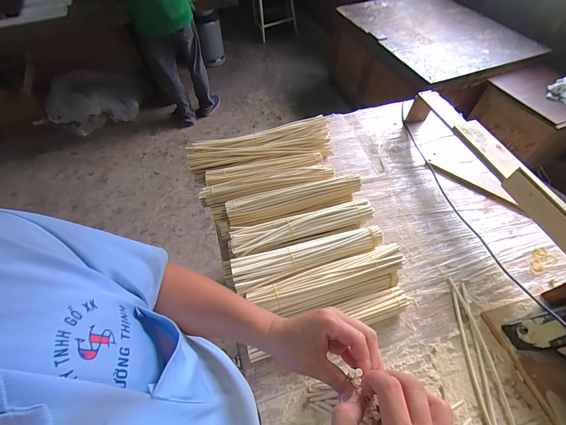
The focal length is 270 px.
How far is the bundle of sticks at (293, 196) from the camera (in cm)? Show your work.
Edge pixels: (227, 216), (361, 183)
Actual size ≈ 39.5 cm
Size in pixels = √((361 - 227)² + (216 - 183)²) = 138 px
Distance from the camera = focal length × actual size / size in pixels = 270 × 39.5 / 138 = 77.3 cm
